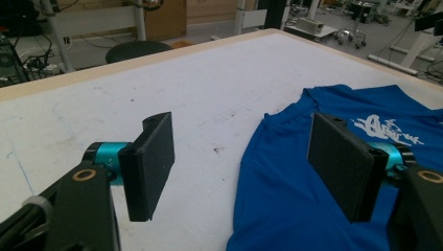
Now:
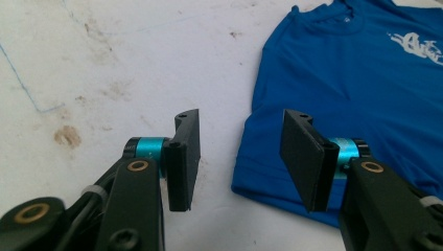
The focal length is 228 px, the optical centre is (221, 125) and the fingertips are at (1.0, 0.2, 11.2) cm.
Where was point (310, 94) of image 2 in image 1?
[284, 203]
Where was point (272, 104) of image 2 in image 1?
[250, 220]
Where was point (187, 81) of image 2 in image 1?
[178, 206]
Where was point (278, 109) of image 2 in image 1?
[256, 225]
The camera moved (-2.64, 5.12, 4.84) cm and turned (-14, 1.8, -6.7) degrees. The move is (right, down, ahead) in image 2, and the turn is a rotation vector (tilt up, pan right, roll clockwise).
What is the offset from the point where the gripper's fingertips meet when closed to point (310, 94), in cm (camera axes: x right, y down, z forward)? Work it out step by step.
In image 1: (284, 203)
Lens distortion: small
Corrected for the turn = (284, 203) rotated by (14, -1.8, 6.7) degrees = (267, 150)
Parallax in y = 150 - 94 = 56 px
Pixels from centre = 150 - 125 = 25 px
Depth = (focal length * move down - pixels from centre * move ahead) / parallax = (228 * 5.12 - 25 * 4.84) / 56 = (1167.36 - 121) / 56 = 1046.36 / 56 = 18.7 cm
Right of the camera = (x - centre x) * depth / focal length = (310 - 221) * 18.7 / 228 = 7.3 cm
Down from the camera = (y - centre y) * depth / focal length = (94 - 125) * 18.7 / 228 = -2.5 cm
Offset = (right, down, depth) - fingertips = (7.3, -2.5, 18.7) - (1.0, 0.2, 11.2) = (6.3, -2.7, 7.5) cm
Would closing now pinch that exact spot? no
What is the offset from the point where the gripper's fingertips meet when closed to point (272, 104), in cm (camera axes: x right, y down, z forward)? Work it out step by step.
In image 1: (250, 220)
Lens distortion: small
Corrected for the turn = (250, 220) rotated by (14, -1.8, 6.7) degrees = (234, 162)
Parallax in y = 162 - 104 = 58 px
Pixels from centre = 162 - 125 = 37 px
Depth = (focal length * move down - pixels from centre * move ahead) / parallax = (228 * 5.12 - 37 * 4.84) / 58 = (1167.36 - 179.08) / 58 = 988.28 / 58 = 17.0 cm
Right of the camera = (x - centre x) * depth / focal length = (272 - 221) * 17.0 / 228 = 3.8 cm
Down from the camera = (y - centre y) * depth / focal length = (104 - 125) * 17.0 / 228 = -1.6 cm
Offset = (right, down, depth) - fingertips = (3.8, -1.6, 17.0) - (1.0, 0.2, 11.2) = (2.8, -1.8, 5.8) cm
Would closing now pinch that exact spot? no
